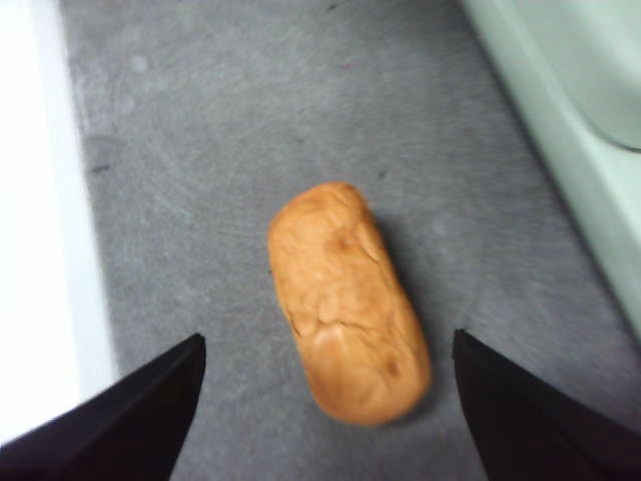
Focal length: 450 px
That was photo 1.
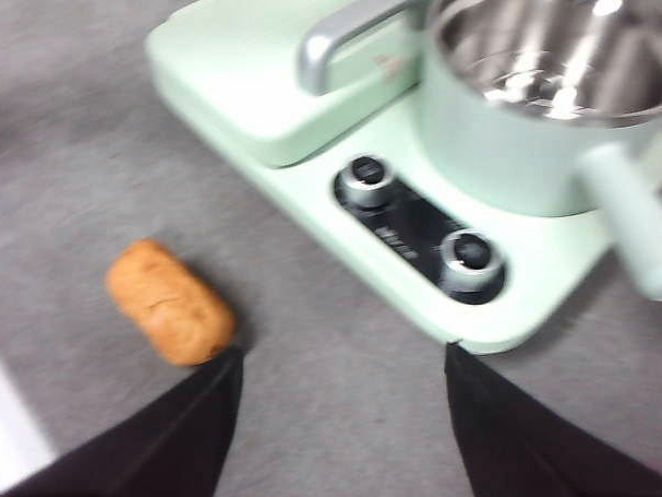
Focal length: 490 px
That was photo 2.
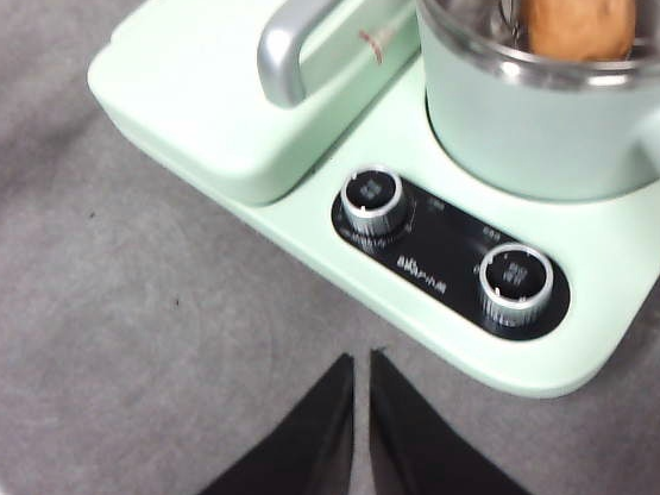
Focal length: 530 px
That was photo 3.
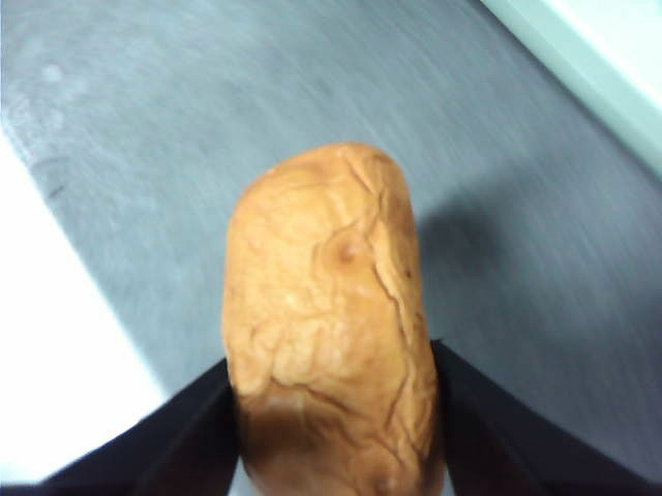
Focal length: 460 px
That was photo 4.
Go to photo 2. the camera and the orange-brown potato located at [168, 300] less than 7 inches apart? No
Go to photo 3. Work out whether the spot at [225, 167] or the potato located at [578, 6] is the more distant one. The spot at [225, 167]
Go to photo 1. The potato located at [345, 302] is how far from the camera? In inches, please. About 6.2 inches
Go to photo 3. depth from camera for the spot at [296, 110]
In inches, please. About 11.8 inches
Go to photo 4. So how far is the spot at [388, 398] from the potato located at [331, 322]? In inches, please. About 0.7 inches
